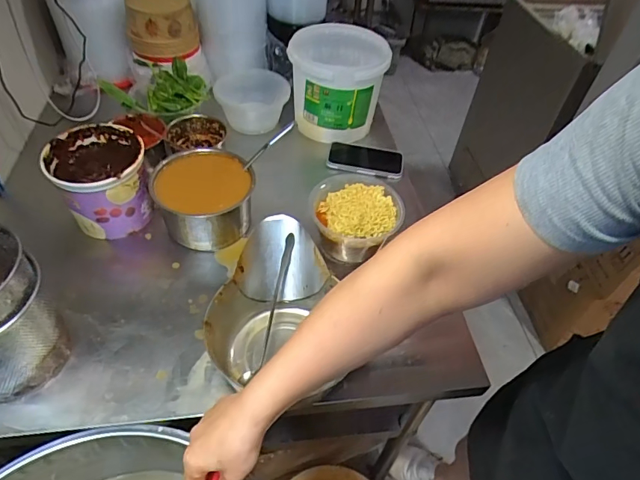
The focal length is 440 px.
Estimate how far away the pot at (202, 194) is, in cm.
79.5
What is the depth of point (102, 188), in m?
0.708
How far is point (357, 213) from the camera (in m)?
0.733
